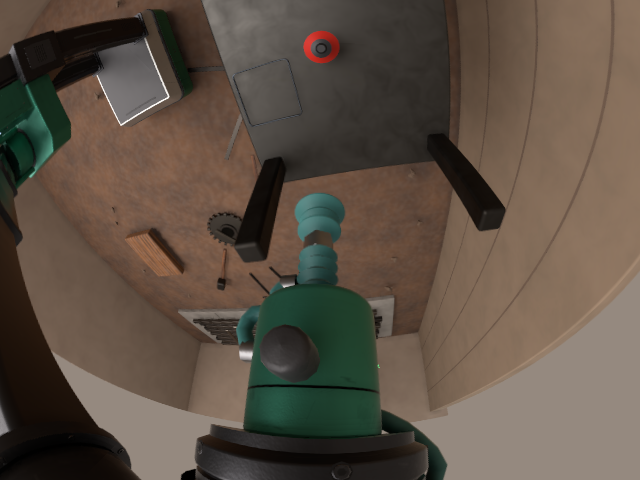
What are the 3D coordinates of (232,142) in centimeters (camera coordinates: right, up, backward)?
(-53.4, 59.5, -139.4)

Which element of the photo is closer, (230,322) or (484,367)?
(484,367)

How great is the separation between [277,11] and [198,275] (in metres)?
2.555

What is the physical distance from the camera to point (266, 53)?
418 millimetres

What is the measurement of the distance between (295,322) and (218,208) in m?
1.901

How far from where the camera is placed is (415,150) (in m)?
0.581

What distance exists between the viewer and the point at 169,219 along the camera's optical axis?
1.865 meters

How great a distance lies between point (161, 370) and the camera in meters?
2.924

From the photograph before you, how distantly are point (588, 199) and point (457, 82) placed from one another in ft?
3.291

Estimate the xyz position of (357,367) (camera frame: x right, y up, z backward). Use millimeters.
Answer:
(10, -32, -58)

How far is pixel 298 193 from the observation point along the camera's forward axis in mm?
1691

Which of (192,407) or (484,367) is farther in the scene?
(192,407)

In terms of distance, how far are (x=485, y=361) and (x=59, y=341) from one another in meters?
3.823

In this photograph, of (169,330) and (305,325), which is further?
(169,330)

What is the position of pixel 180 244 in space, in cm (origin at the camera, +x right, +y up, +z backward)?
(-129.5, -4.2, -209.1)

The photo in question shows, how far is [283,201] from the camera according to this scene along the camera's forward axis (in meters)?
1.742

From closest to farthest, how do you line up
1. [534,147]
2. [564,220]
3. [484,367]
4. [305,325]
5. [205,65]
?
[305,325] → [564,220] → [534,147] → [205,65] → [484,367]

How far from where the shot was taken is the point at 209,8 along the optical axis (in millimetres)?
327

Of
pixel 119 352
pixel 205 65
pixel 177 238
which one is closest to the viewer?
pixel 205 65

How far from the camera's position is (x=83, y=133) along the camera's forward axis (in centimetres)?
119.8

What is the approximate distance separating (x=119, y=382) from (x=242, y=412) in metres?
1.872

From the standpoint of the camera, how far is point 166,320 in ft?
10.926

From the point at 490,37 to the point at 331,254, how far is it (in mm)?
1252
